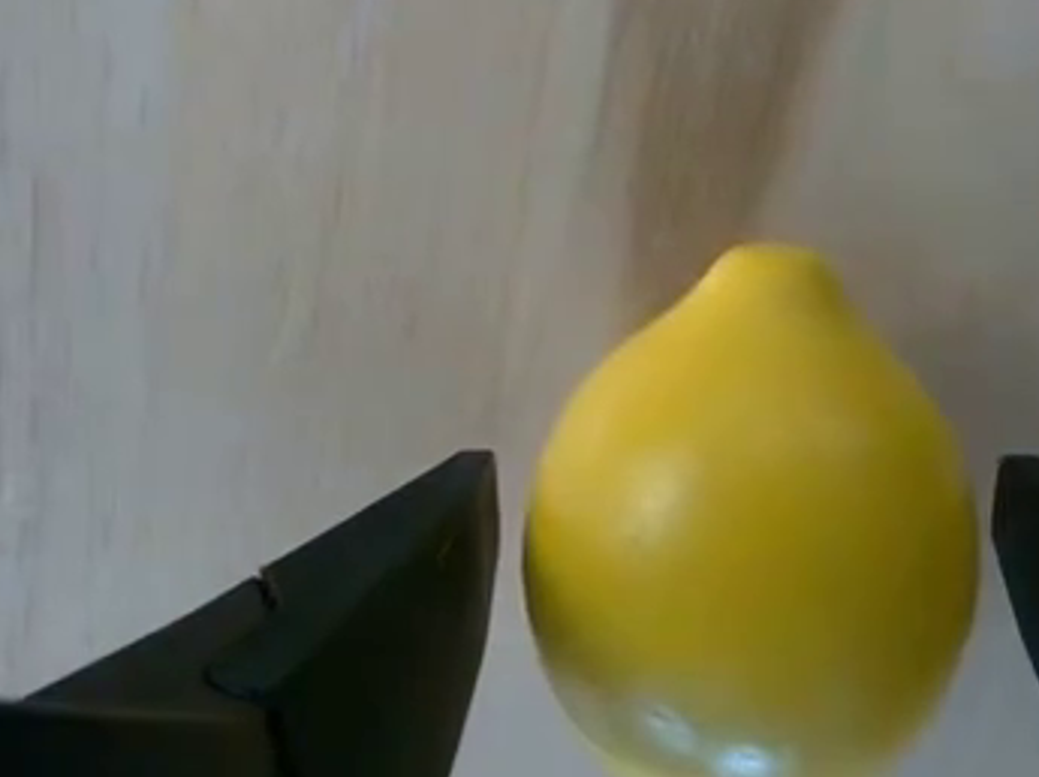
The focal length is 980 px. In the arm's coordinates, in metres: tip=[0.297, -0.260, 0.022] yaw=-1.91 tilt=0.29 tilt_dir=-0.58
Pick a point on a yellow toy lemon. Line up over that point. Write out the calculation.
Yellow toy lemon: pixel (754, 522)
Going straight down, the gripper lands at: (747, 510)
Gap right in the image ≈ -0.004 m
Gap up in the image ≈ 0.006 m
Image right, in the arm's axes = (cos(yaw), sin(yaw)) = (cos(-1.91), sin(-1.91)) = (-0.333, -0.943)
Image up, in the arm's axes = (-sin(yaw), cos(yaw)) = (0.943, -0.333)
Move = gap right × image right + gap up × image up = -0.004 × (-0.333, -0.943) + 0.006 × (0.943, -0.333) = (0.007, 0.002) m
New position = tip + move = (0.297, -0.260) + (0.007, 0.002) = (0.304, -0.258) m
Distance to move = √(0.007² + 0.002²) = 0.007 m
Lined up before the move (within 0.02 m)? 0.007 < 0.02, so yes
